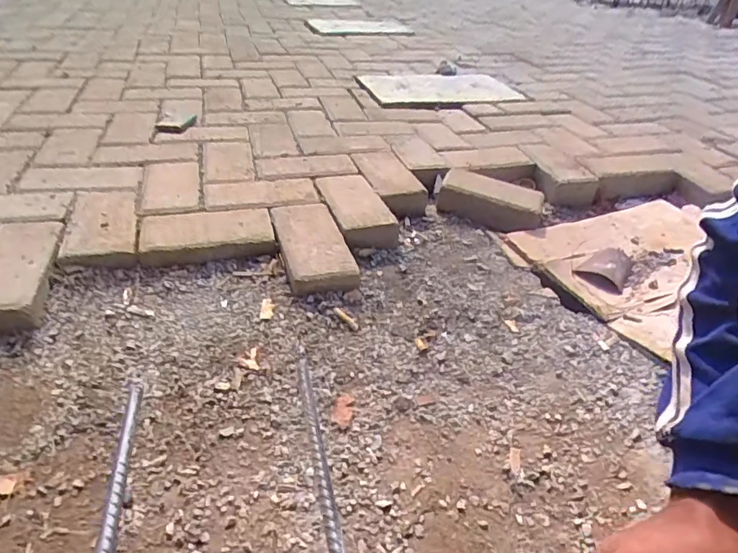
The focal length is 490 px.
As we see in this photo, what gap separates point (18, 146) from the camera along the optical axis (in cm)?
94.3

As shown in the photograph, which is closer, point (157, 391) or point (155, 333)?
point (157, 391)

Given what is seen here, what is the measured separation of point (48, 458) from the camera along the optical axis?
0.520 m

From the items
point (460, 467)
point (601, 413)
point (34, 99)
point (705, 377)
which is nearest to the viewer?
point (705, 377)

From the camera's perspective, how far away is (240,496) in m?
0.508

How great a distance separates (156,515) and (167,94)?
1.045m

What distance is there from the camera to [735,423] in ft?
1.035

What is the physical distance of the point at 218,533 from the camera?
478mm

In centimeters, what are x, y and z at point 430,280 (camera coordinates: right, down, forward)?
(10.6, 0.6, 83.9)

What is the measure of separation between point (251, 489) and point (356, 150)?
80.7 centimetres

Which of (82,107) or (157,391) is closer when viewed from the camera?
(157,391)

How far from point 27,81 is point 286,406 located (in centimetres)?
114.9

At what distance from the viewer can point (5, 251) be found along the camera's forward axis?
70.0 centimetres

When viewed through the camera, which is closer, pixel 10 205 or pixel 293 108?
pixel 10 205

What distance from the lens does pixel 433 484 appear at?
1.736 feet

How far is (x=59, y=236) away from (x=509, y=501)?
720 millimetres

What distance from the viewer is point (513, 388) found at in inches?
25.79

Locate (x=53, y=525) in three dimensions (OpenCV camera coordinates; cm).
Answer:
(-30.3, 24.0, 47.1)

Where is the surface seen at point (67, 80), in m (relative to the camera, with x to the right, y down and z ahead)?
(-0.753, -0.490, 1.222)

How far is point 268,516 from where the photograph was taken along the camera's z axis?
0.491 meters

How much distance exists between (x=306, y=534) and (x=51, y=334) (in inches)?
17.18

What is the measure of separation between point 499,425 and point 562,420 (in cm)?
8.5

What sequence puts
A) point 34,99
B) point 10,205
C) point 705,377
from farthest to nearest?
point 34,99 → point 10,205 → point 705,377
